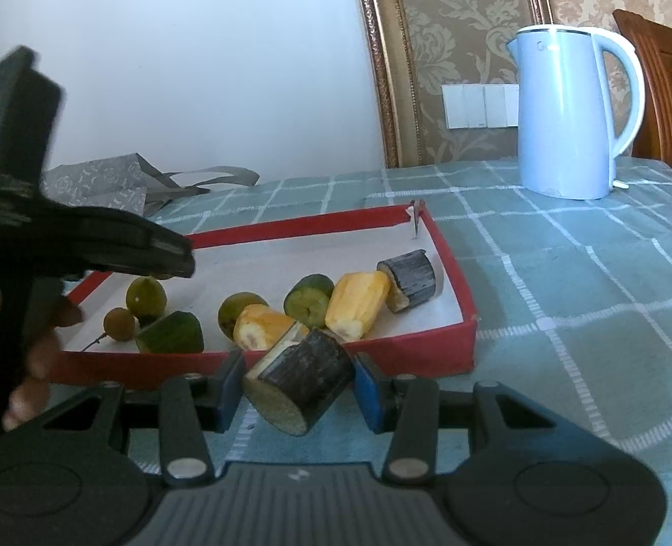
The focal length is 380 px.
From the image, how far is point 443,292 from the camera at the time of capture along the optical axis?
0.256 m

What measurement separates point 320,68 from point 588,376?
760mm

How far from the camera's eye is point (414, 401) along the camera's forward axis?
0.083 metres

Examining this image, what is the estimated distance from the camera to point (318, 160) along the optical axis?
81.2 centimetres

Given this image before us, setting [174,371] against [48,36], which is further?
[48,36]

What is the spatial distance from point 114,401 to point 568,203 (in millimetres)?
501

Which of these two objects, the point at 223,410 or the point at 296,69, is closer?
the point at 223,410

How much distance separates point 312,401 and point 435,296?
0.162m

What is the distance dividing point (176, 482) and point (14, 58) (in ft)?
0.471

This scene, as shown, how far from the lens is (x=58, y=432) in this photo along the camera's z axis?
0.054 m

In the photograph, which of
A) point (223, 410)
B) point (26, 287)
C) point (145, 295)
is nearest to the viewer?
point (223, 410)

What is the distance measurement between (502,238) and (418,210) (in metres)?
0.091

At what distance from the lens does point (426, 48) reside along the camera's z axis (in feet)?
2.042

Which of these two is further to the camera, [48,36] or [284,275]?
[48,36]

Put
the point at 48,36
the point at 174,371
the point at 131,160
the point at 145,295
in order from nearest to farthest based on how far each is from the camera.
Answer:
1. the point at 174,371
2. the point at 145,295
3. the point at 131,160
4. the point at 48,36

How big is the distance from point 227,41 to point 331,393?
83.1cm

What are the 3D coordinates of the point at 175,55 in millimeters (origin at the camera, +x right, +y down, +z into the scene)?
(-359, -507, 712)

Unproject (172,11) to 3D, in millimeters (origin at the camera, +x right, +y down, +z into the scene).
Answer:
(-363, -612, 663)

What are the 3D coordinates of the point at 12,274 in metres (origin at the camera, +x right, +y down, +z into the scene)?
(-0.129, 0.001, 0.111)

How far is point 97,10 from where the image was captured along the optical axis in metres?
0.646

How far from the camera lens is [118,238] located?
0.452 ft

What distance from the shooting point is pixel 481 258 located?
314mm

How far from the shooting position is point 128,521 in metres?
0.039
